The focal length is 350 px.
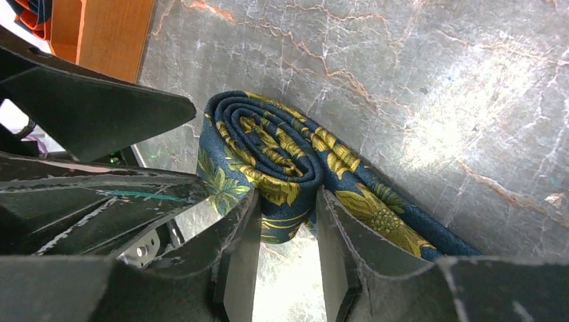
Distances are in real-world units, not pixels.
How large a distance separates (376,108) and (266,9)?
0.087 meters

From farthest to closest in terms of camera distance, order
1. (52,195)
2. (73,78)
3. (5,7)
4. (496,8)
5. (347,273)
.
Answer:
(5,7) → (73,78) → (52,195) → (496,8) → (347,273)

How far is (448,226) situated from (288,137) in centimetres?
7.8

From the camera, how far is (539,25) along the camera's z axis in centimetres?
10.0

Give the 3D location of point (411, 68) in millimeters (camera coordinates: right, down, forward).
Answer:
(48, -35, 129)

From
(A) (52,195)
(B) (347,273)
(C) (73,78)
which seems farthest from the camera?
(C) (73,78)

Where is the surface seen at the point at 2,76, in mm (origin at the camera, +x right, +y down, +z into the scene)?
(-133, -40, 165)

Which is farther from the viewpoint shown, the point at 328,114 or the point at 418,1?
the point at 328,114

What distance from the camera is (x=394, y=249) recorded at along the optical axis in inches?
3.30

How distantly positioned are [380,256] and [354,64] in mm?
94

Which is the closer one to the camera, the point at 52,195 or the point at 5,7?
the point at 52,195

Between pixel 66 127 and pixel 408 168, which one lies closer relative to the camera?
pixel 408 168

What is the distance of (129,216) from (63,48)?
0.278 m

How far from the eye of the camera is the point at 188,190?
0.488ft

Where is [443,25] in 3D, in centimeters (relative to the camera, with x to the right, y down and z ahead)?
(5.6, -4.8, 12.0)

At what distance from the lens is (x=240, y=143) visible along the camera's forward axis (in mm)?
153

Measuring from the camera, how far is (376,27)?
5.44 inches

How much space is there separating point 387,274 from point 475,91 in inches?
3.16

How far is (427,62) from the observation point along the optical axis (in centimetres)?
12.5

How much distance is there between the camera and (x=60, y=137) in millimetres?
191

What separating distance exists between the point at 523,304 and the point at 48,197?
146 millimetres

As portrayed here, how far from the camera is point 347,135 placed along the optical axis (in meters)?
0.155

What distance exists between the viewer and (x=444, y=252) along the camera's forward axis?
12.3cm
